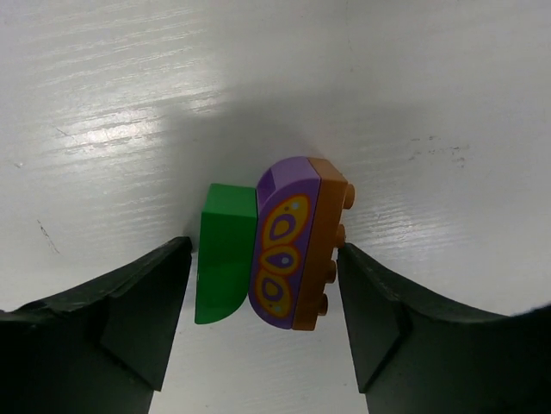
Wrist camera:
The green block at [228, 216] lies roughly 4.0 centimetres from the fingertips.
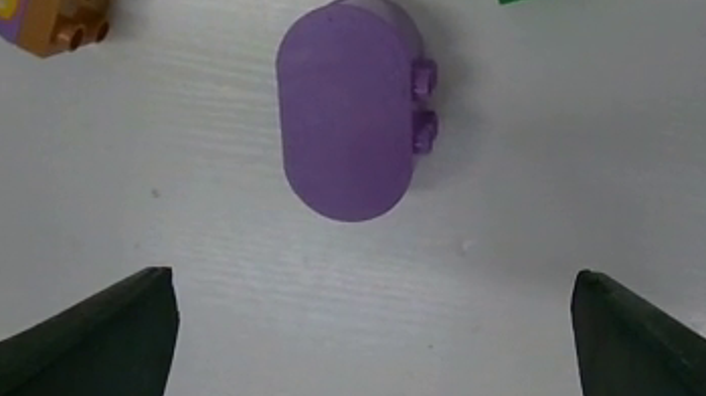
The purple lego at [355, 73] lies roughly 8.8 centimetres from the fingertips.
